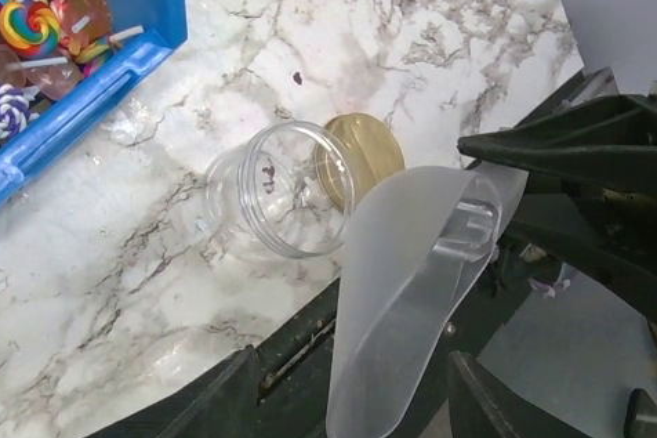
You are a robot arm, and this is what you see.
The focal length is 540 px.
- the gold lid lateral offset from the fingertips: Right 0.5 centimetres.
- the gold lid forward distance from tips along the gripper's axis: 28.5 centimetres.
